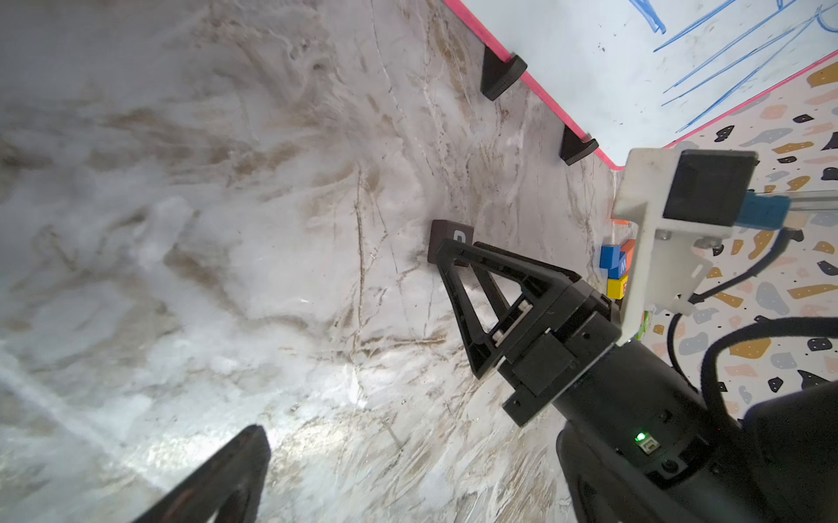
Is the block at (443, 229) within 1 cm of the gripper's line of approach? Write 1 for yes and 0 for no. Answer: 0
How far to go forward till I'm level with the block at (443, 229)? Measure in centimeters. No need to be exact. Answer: 13 cm
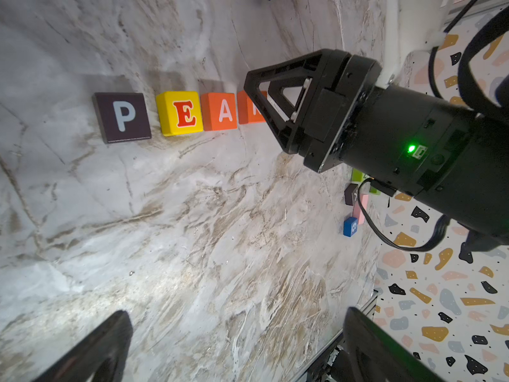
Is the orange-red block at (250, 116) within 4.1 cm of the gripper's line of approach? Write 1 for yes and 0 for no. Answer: 0
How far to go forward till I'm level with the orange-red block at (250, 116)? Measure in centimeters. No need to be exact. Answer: 16 cm
